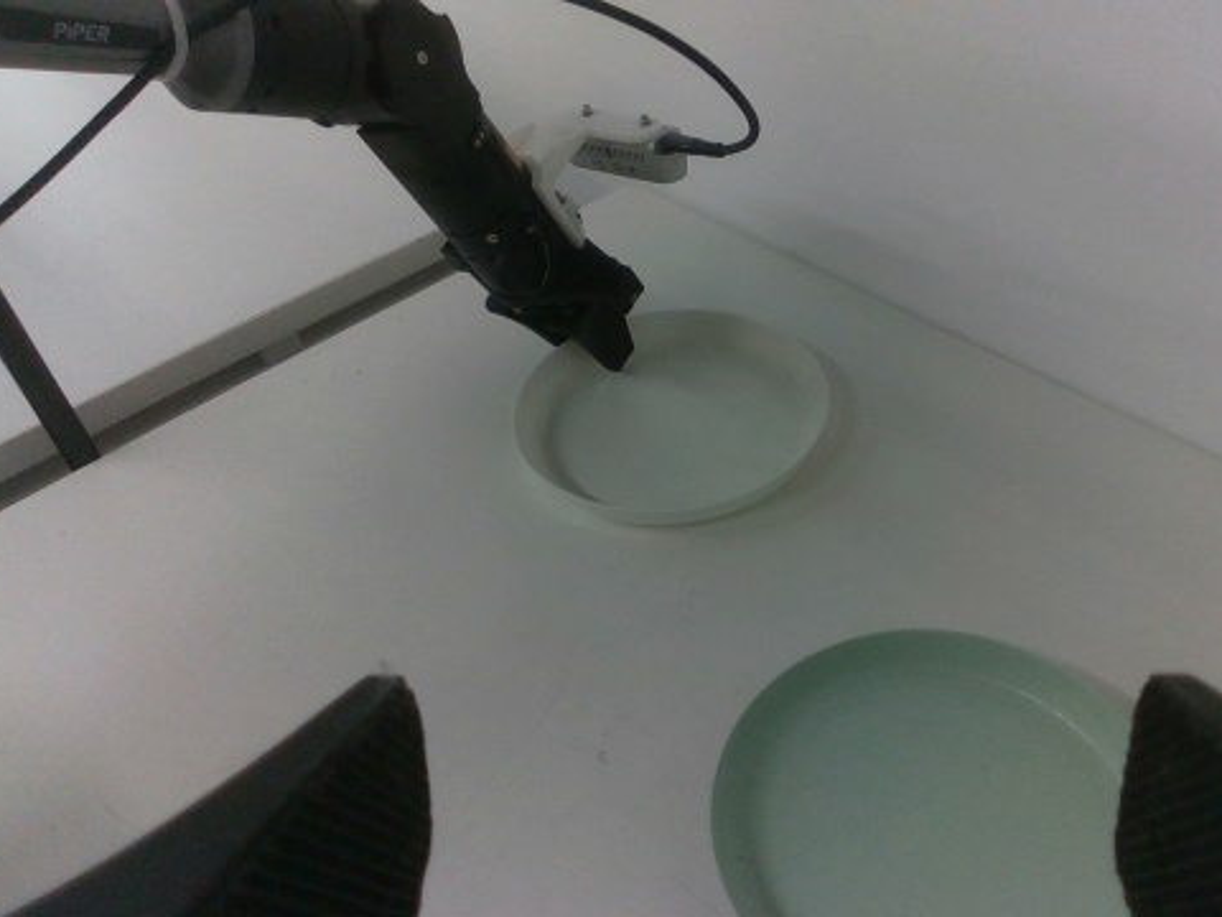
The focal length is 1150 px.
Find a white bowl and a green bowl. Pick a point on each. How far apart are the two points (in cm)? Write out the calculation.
White bowl: at (675, 419), depth ≈ 68.2 cm
Green bowl: at (935, 762), depth ≈ 50.3 cm
Offset across the image ≈ 19.6 cm
Depth offset = 68.2 - 50.3 = 17.9 cm
Total distance = √(offset across the image² + depth offset²) = √(19.6² + 17.9²) = 26.5 cm
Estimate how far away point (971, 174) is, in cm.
66.1
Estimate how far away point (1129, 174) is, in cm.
58.7
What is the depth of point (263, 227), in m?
0.858
